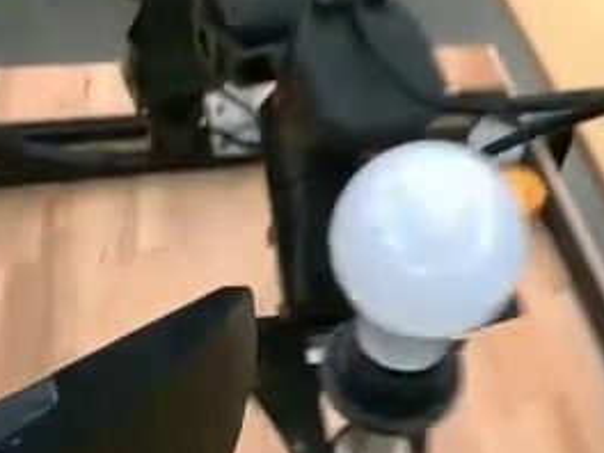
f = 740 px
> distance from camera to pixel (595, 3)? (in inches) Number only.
39.3
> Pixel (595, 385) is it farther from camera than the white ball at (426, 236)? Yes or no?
Yes
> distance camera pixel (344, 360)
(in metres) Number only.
0.294
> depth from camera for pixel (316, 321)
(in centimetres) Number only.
35.5
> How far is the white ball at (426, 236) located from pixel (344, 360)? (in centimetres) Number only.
8.8
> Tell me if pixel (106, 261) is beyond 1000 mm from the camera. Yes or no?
No
